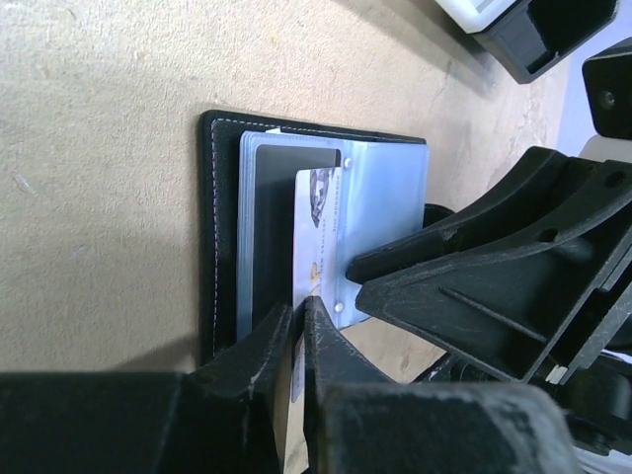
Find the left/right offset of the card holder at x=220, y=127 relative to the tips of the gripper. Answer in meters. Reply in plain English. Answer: Measured left/right from the fingertips, the card holder at x=220, y=127 sits 0.024 m to the left.
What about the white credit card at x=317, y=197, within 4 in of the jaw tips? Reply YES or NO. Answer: YES
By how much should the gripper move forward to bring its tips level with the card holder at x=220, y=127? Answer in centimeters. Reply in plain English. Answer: Counting only the direction the gripper points, the card holder at x=220, y=127 is ahead of the jaw tips by 2.8 cm.
